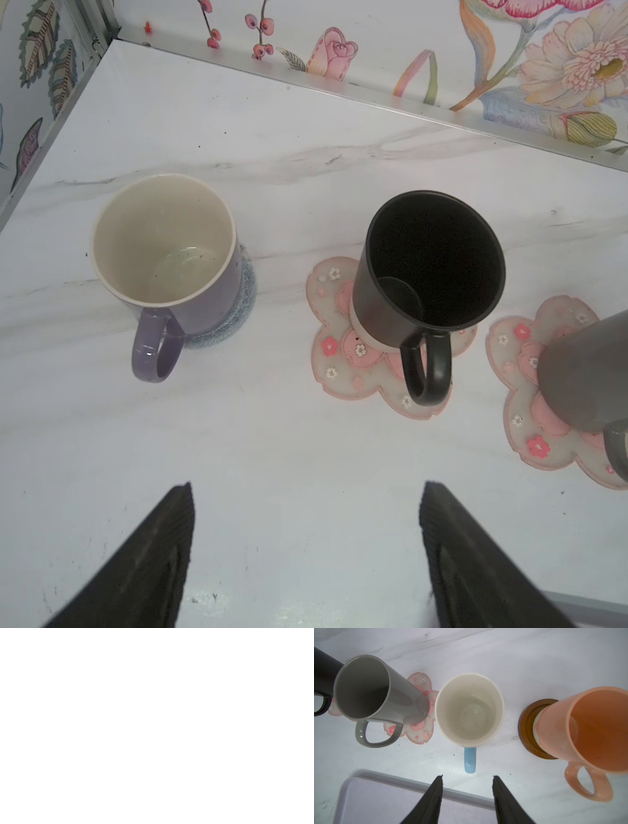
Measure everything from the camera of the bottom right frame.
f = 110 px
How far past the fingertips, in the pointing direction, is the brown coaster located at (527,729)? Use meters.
Around 0.123 m to go.
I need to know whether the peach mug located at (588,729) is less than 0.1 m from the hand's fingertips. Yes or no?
No.
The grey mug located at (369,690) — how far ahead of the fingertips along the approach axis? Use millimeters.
Around 109 mm forward.
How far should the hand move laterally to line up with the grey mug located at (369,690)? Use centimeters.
It's 15.3 cm to the left.
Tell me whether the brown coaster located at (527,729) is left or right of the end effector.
Right, no doubt.
